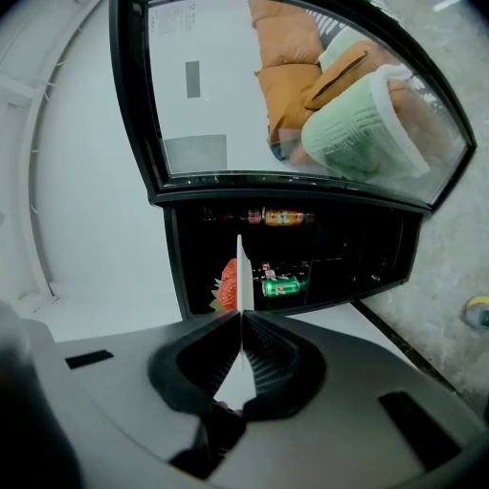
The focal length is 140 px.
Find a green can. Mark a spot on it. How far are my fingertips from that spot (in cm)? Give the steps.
Where the fingertips would meet: at (235, 310), depth ~ 10.7 cm
Green can: at (282, 286), depth ~ 44.6 cm
Forward = object depth - fingertip depth = 44.6 - 10.7 = 33.9 cm
Right of the fingertips ~ 13.0 cm
Down from the fingertips ~ 8.7 cm
Straight-line distance = sqrt(forward**2 + right**2 + down**2) = sqrt(33.9**2 + 13.0**2 + 8.7**2) = 37.3 cm
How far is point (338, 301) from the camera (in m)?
0.431
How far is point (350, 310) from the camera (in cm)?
74.3
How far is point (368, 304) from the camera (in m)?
0.733
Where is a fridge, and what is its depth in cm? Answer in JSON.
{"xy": [333, 192], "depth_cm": 28.6}
